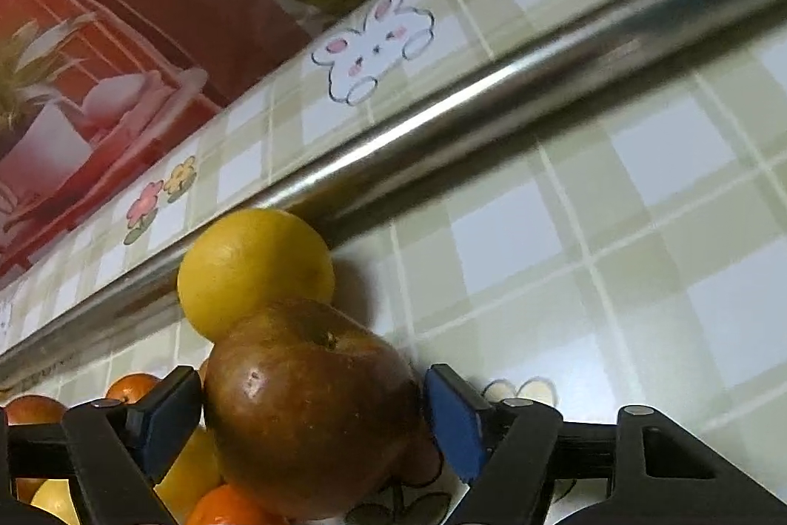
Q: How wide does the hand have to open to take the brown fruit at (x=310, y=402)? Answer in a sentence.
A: Measured across, the brown fruit at (x=310, y=402) comes to 5.5 cm.
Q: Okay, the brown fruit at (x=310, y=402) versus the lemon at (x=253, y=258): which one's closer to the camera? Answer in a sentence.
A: Of the brown fruit at (x=310, y=402) and the lemon at (x=253, y=258), the camera is closer to the brown fruit.
